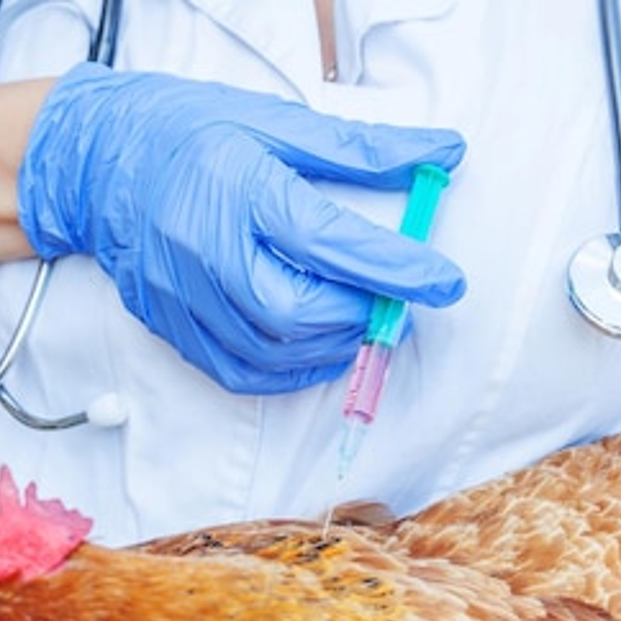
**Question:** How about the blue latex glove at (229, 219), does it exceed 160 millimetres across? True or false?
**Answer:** False

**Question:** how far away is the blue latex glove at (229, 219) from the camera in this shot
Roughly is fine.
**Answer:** 879 millimetres

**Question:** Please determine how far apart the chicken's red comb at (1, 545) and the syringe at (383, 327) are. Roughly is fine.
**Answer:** 167 millimetres

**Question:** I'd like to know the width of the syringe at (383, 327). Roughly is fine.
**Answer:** 12 millimetres

